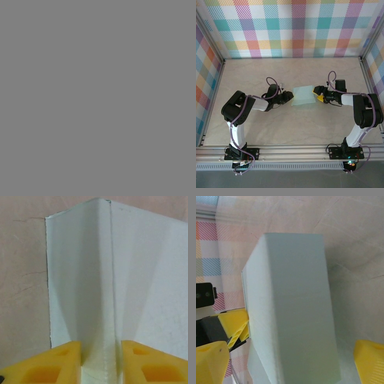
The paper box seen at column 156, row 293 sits 4.4 centimeters from the gripper's fingertips.
